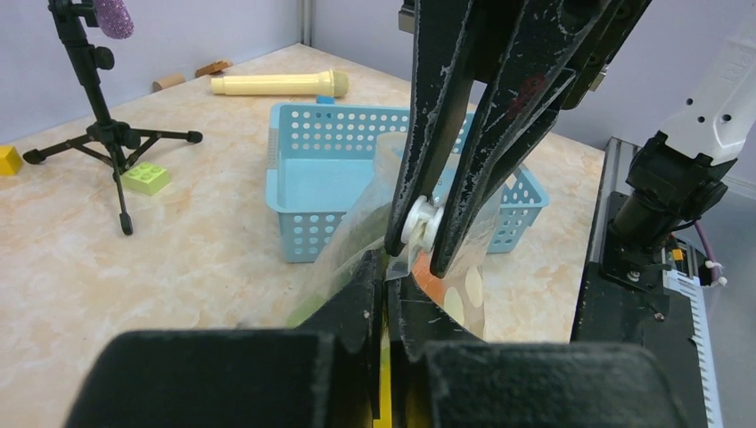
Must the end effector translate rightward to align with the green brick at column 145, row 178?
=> No.
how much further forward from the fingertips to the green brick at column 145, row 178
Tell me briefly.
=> Looks like 9.4 inches.
